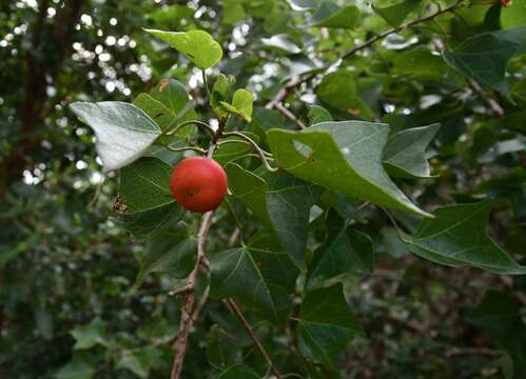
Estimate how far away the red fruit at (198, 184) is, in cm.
14.8
